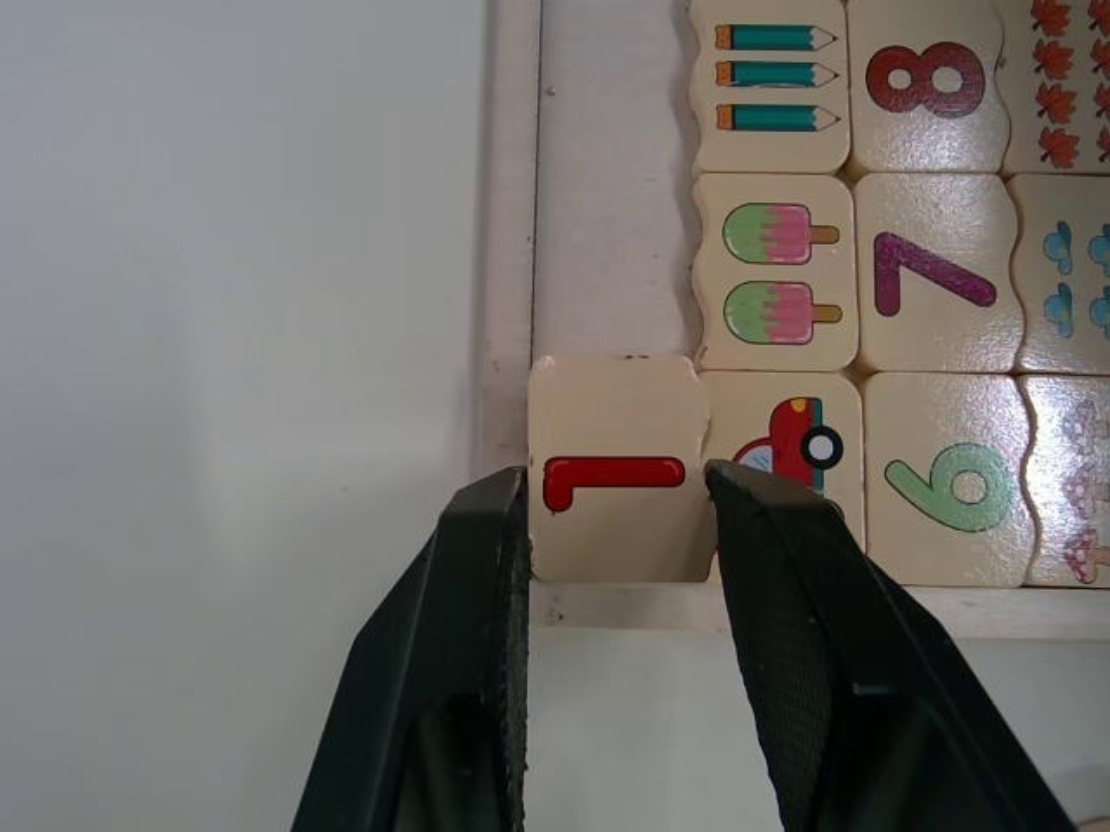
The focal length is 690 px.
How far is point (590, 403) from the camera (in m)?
0.102
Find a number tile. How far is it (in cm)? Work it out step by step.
Location: (946, 437)
Edge pixels: (945, 375), (952, 584)
Span in pixels = √((952 - 945)² + (584 - 375)²) = 209 px
Real span ≈ 3.5 cm
Distance = focal length × real span / span in pixels = 690 × 3.5 / 209 = 11.6 cm
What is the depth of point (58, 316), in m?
0.122
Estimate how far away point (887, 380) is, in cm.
11.4
